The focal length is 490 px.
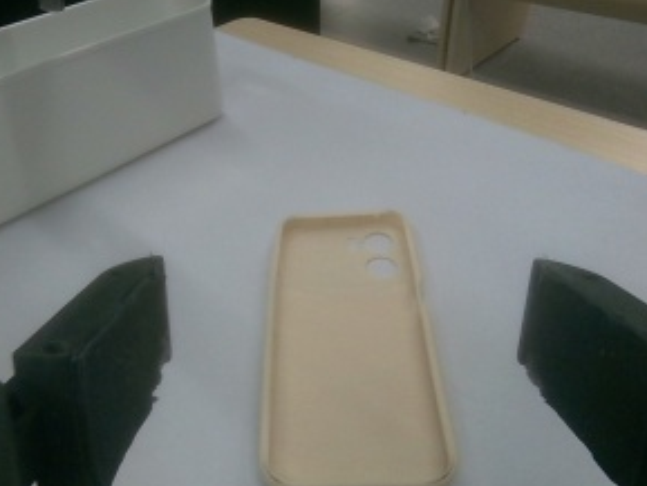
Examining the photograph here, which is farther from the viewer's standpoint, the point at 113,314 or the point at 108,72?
the point at 108,72

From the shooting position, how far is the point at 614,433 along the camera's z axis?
7.7 centimetres

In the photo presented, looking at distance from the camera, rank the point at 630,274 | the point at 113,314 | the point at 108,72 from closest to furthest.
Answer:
the point at 113,314 < the point at 630,274 < the point at 108,72

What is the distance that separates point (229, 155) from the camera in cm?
38.0

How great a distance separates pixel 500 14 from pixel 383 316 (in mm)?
2046

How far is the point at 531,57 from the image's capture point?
2023mm

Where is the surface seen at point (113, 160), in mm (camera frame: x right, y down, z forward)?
(-161, -63, 364)

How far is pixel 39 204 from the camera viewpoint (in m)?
0.341

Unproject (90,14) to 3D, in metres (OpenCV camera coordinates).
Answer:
(-0.190, -0.186, 0.388)

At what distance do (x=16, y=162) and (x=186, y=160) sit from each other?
0.117 m

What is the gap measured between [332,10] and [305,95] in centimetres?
237.1

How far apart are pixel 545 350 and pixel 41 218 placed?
34.4 centimetres

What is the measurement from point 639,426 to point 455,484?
14.4 cm

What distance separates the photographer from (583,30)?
2.182 metres

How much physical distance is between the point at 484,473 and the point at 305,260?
146 millimetres

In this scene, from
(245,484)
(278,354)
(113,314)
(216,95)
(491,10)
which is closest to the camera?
(113,314)

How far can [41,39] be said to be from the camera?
371 mm

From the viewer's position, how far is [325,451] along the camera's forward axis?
0.208 m

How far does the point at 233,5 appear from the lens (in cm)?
141.1

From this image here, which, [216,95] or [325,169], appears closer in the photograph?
[325,169]

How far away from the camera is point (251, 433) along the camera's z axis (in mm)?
216

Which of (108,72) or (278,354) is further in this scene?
(108,72)

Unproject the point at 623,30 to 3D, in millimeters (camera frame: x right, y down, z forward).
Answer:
(1285, -914, 2152)
